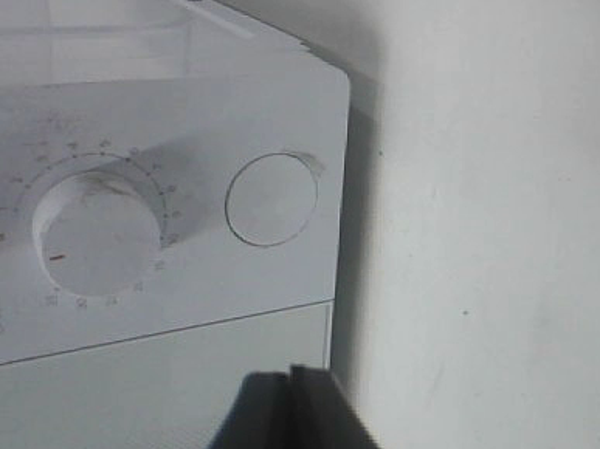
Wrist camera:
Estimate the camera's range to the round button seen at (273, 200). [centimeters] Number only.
27.6
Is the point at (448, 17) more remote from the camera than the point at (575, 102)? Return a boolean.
True
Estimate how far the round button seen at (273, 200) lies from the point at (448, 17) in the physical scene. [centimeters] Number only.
8.5
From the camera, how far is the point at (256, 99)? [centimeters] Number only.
26.1
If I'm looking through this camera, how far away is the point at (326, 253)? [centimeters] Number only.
29.6
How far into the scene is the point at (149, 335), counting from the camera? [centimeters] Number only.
27.9
